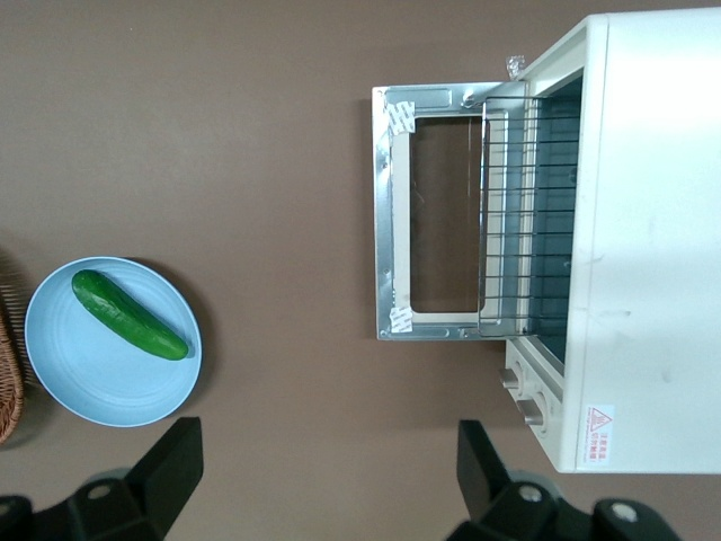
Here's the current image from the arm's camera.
jaws-to-rack near (507, 214) translation	Right: 0.163 meters, up: 0.073 meters and forward: 0.333 meters
